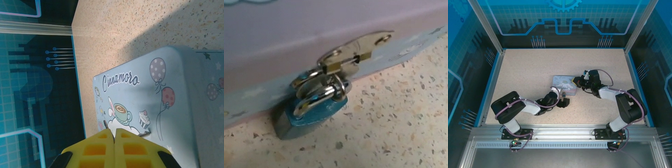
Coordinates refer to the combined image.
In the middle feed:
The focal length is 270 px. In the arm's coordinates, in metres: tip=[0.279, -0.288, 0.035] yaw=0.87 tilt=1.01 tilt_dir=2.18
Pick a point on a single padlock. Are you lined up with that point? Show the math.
Single padlock: pixel (311, 112)
Where the gripper would land if it went straight down: (316, 165)
Error right in the image ≈ -0.011 m
Error up in the image ≈ 0.015 m
Image right, in the arm's axes = (cos(yaw), sin(yaw)) = (cos(0.87), sin(0.87)) = (0.645, 0.764)
Image up, in the arm's axes = (-sin(yaw), cos(yaw)) = (-0.764, 0.645)
Move = error right × image right + error up × image up = -0.011 × (0.645, 0.764) + 0.015 × (-0.764, 0.645) = (-0.019, 0.001) m
Target = tip + move = (0.279, -0.288) + (-0.019, 0.001) = (0.260, -0.287) m
Distance to move = √((-0.019)² + 0.001²) = 0.019 m
Lined up (within 0.02 m)? 0.019 < 0.02, so yes
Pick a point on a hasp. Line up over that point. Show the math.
Hasp: pixel (352, 55)
Where the gripper would land if it went straight down: (316, 165)
Error right in the image ≈ -0.010 m (measured in the arm's xy plane; from this camera angle, the point appears right of the landing spot)
Error up in the image ≈ 0.021 m
Image right, in the arm's axes = (cos(yaw), sin(yaw)) = (cos(0.87), sin(0.87)) = (0.645, 0.764)
Image up, in the arm's axes = (-sin(yaw), cos(yaw)) = (-0.764, 0.645)
Move = error right × image right + error up × image up = -0.010 × (0.645, 0.764) + 0.021 × (-0.764, 0.645) = (-0.022, 0.006) m
Target = tip + move = (0.279, -0.288) + (-0.022, 0.006) = (0.257, -0.282) m
Distance to move = √((-0.022)² + 0.006²) = 0.023 m
Lined up before moving (within 0.02 m)? 0.023 ≥ 0.02, so no
